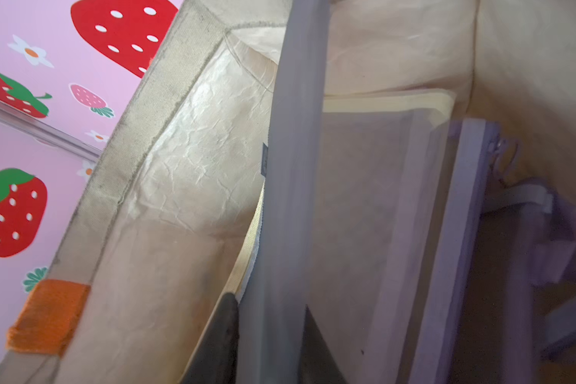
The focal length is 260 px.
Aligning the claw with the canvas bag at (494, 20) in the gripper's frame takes 9 centimeters right and 9 centimeters up.
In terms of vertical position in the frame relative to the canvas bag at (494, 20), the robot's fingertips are further down.
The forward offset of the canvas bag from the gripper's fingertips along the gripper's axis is 5 centimeters.
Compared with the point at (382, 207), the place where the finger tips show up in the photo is lower.
